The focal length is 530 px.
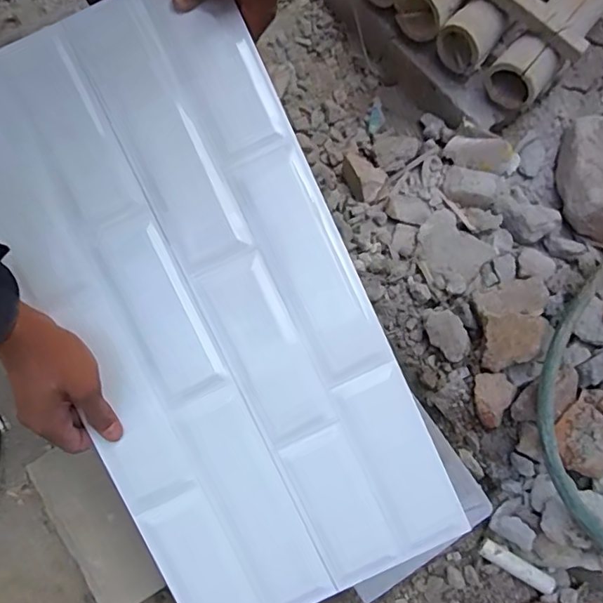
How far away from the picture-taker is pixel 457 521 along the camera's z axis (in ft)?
1.651

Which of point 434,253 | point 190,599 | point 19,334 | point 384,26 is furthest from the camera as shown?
point 384,26

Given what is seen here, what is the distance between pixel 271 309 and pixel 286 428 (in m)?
0.117

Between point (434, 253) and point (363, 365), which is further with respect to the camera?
point (434, 253)

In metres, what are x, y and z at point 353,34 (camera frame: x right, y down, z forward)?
(0.088, -0.431, 0.958)

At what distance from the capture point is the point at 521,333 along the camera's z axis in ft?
2.261

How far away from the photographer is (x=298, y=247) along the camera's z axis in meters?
0.517

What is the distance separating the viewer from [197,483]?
1.656 feet

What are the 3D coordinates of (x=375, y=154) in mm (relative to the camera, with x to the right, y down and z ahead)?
(117, -222, 878)

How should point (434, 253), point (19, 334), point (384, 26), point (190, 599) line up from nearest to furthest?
point (19, 334), point (190, 599), point (434, 253), point (384, 26)

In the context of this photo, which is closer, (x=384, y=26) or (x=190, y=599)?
(x=190, y=599)

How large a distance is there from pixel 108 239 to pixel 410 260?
44.3 cm

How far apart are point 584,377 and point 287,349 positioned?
40.2cm

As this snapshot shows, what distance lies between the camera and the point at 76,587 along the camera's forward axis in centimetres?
64.6

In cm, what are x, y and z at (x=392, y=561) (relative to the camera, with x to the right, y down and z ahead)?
(9.1, 26.4, 50.4)

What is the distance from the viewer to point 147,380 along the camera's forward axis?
50.5cm

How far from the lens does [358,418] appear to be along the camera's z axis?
50.9cm

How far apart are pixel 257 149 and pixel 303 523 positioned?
35.9 cm

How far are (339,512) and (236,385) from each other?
161mm

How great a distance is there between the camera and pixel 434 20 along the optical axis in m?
0.836

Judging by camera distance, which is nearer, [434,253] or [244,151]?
[244,151]

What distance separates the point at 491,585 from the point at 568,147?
676mm

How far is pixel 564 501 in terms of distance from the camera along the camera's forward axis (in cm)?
57.5
